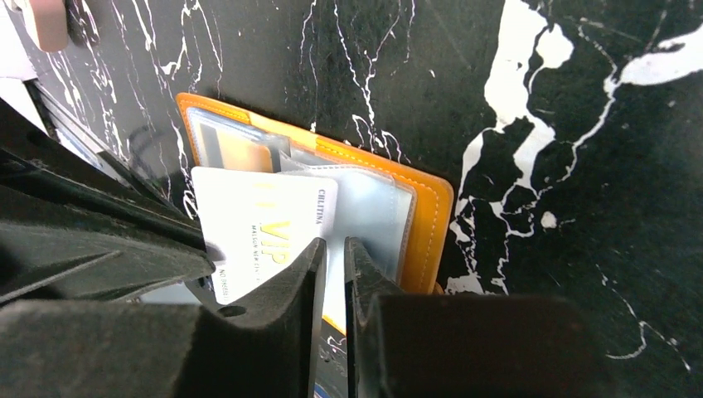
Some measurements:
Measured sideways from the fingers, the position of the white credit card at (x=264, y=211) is 0.027m left.
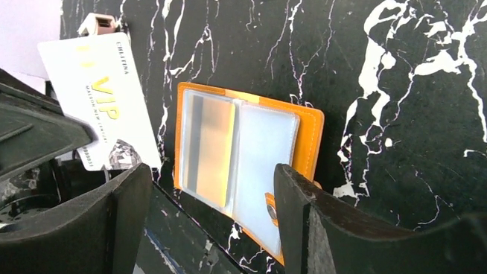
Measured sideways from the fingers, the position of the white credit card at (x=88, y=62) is 0.067m left.
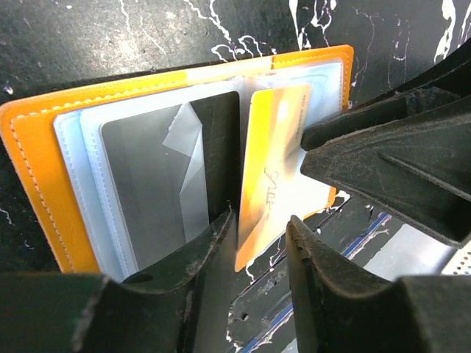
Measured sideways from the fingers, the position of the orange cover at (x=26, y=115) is 0.065m left.
